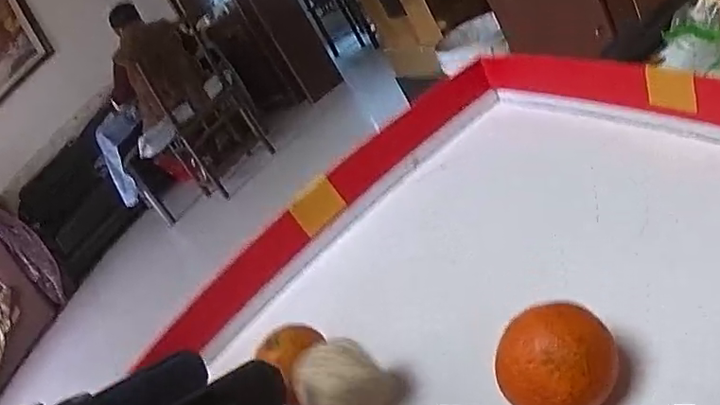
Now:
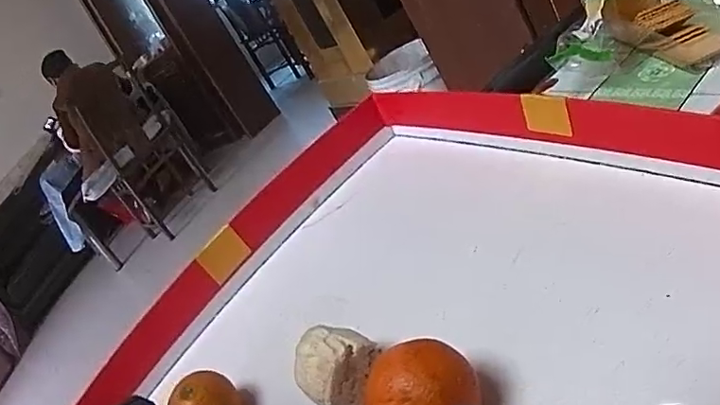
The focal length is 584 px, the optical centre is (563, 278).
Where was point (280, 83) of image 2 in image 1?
[344, 51]
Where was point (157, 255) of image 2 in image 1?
[212, 214]
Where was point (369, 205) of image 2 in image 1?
[475, 167]
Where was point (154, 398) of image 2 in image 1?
[229, 351]
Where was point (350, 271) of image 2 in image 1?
[457, 231]
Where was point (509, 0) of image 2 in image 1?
out of view
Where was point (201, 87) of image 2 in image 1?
[265, 50]
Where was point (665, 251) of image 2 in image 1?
out of view
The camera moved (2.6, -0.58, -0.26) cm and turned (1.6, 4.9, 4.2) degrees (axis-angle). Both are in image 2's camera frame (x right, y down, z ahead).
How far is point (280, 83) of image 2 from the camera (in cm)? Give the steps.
Match in image 1: (344, 51)
Lens distortion: too large to triangulate
Depth by eye ≈ 376.9 cm
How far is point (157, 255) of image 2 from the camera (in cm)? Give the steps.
Match in image 1: (212, 214)
Lens distortion: too large to triangulate
Depth by eye ≈ 248.4 cm
